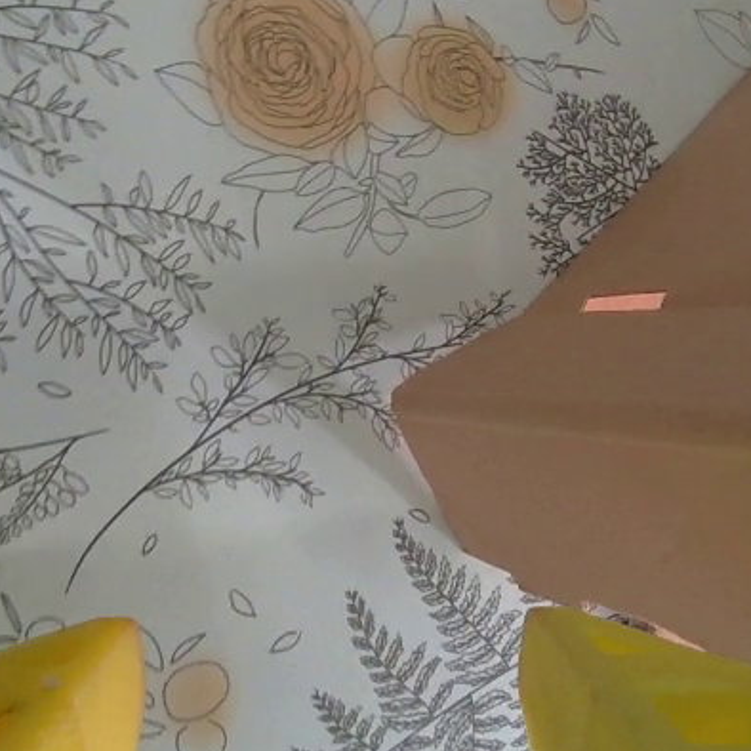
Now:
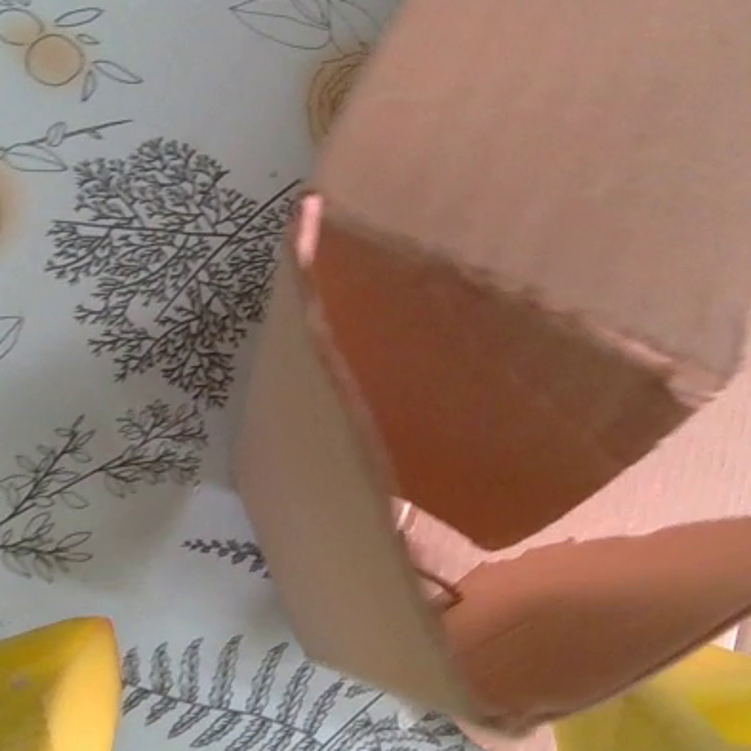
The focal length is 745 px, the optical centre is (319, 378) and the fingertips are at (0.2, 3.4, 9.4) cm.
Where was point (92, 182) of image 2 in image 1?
[565, 110]
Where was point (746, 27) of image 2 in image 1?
out of view
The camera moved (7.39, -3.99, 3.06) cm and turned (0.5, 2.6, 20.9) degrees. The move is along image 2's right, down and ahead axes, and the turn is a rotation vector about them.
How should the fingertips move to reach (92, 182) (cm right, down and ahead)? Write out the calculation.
Same point in image 1: (565, 110)
Lens distortion: small
With the camera's turn undone = (565, 110) rotated by (-0.5, -2.6, -20.9) degrees = (420, 57)
Shift in x = 420 − 92 = 328 px
Pixels from centre = 420 − 319 = 101 px
Depth = (focal length × move right − pixels from centre × move ahead) ÷ shift = (745 × 7.39 − 101 × 3.06) ÷ 328 = (5505.55 − 309.06) ÷ 328 = 5196.49 ÷ 328 = 15.8 cm
Right of the camera = (x − centre x) × depth ÷ focal length = (92 − 319) × 15.8 ÷ 745 = -4.8 cm
Down from the camera = (y − centre y) × depth ÷ focal length = (182 − 378) × 15.8 ÷ 745 = -4.2 cm
From the fingertips = (right, down, depth) − fingertips = (-4.8, -4.2, 15.8) − (0.2, 3.4, 9.4) = (-5.0, -7.6, 6.4) cm
Between the fingers? no
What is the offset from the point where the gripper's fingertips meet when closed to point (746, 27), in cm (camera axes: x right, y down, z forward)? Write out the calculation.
Same point in image 1: out of view, so can't triangulate
Estimated depth ≈ 7.5 cm
Right of the camera = (x − centre x) × depth ÷ focal length = (746 − 319) × 7.5 ÷ 745 = 4.3 cm
Down from the camera = (y − centre y) × depth ÷ focal length = (27 − 378) × 7.5 ÷ 745 = -3.5 cm
From the fingertips = (right, down, depth) − fingertips = (4.3, -3.5, 7.5) − (0.2, 3.4, 9.4) = (4.1, -6.9, -1.9) cm
Between the fingers? no
